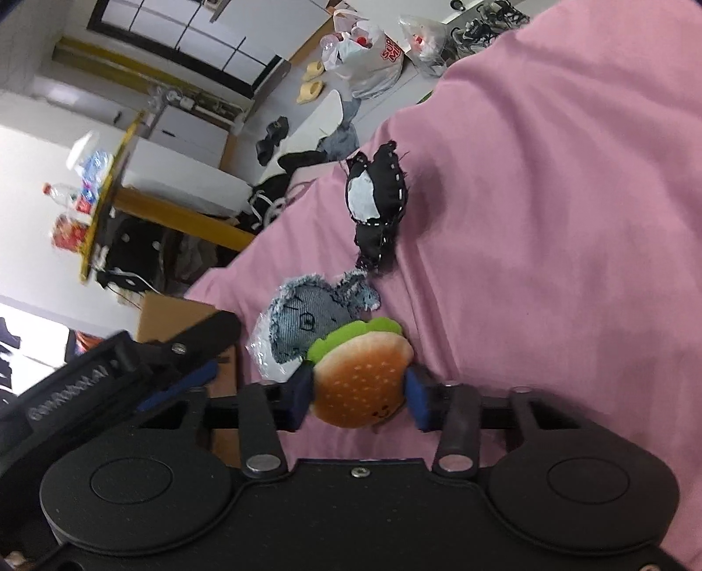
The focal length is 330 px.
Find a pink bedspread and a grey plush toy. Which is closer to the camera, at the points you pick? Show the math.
Pink bedspread: at (549, 246), depth: about 11.1 cm
Grey plush toy: at (310, 308), depth: about 16.2 cm
Depths: 11.1 < 16.2
Answer: pink bedspread
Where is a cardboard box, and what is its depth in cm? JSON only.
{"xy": [166, 316], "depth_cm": 25.7}
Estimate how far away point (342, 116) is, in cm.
119.1
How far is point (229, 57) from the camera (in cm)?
214.4
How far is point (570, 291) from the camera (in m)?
0.101
